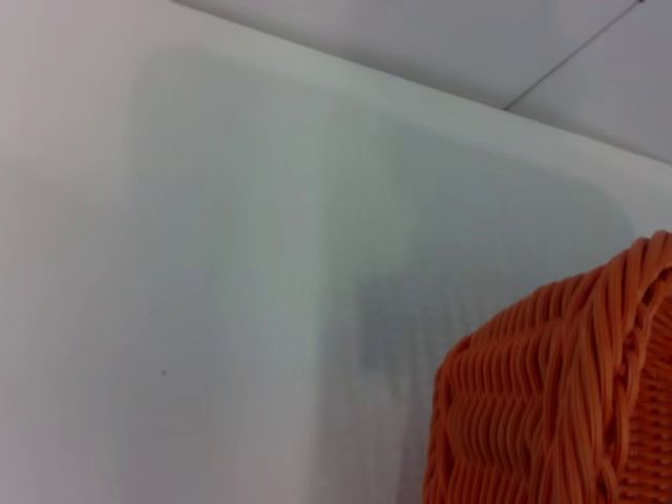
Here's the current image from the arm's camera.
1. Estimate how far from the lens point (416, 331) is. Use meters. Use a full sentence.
The estimated depth of point (416, 331) from the camera is 0.327 meters.
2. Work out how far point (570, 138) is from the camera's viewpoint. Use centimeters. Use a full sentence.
Point (570, 138) lies at roughly 44.7 centimeters from the camera.
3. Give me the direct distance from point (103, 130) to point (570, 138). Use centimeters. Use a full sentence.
The direct distance between point (103, 130) and point (570, 138) works out to 31.4 centimeters.
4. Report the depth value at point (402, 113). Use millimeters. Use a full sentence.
The camera is separated from point (402, 113) by 378 millimeters.
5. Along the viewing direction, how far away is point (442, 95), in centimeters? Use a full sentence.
The depth of point (442, 95) is 40.0 centimeters.
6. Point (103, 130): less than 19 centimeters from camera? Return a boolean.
false
